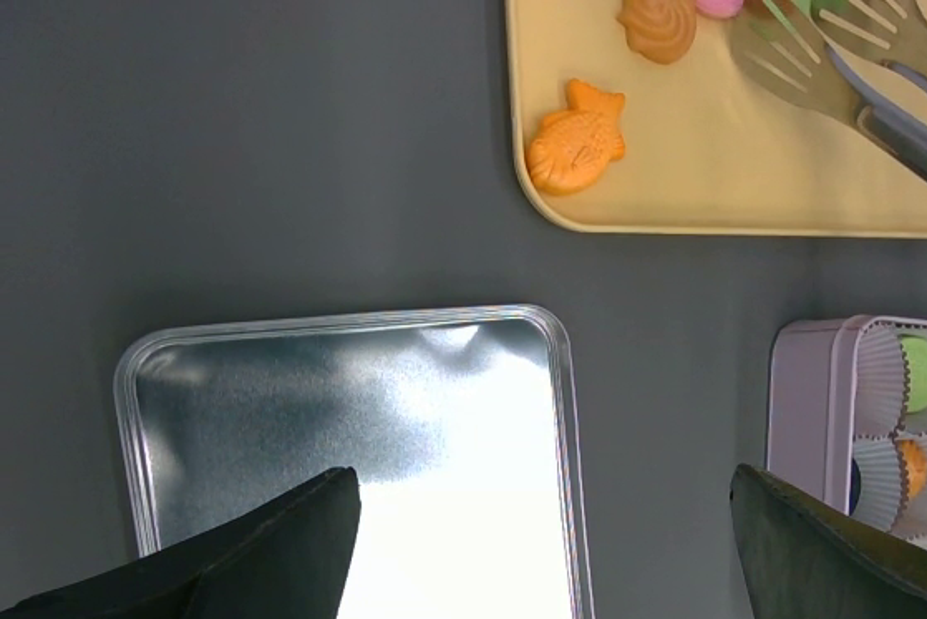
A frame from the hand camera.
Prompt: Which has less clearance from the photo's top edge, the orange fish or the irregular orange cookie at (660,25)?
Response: The irregular orange cookie.

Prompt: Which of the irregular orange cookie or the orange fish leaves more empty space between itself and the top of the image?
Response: The orange fish.

